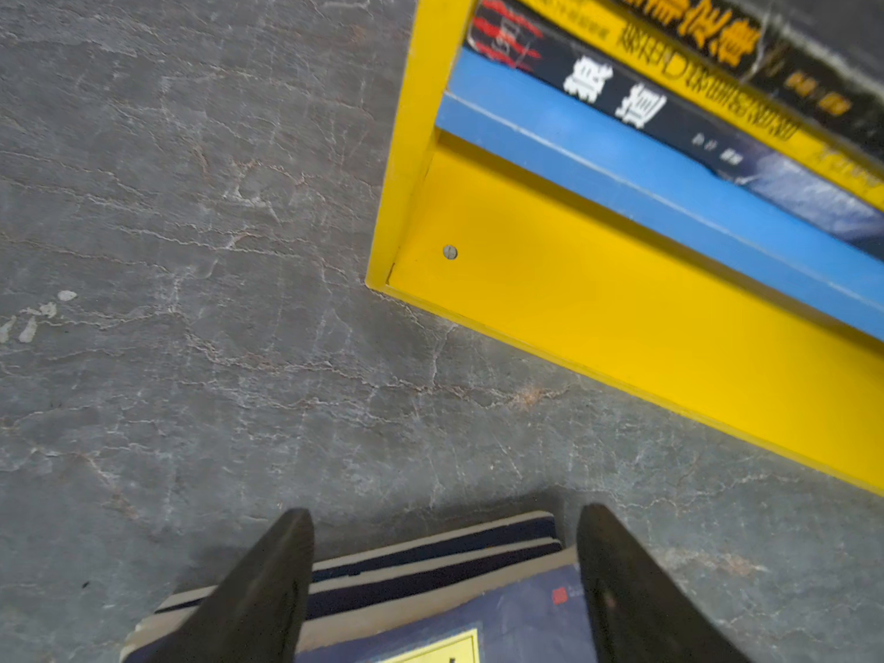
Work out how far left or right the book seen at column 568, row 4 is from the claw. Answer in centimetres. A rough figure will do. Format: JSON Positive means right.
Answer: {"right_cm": 4}
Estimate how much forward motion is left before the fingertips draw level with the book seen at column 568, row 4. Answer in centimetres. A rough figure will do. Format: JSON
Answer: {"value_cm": 6}
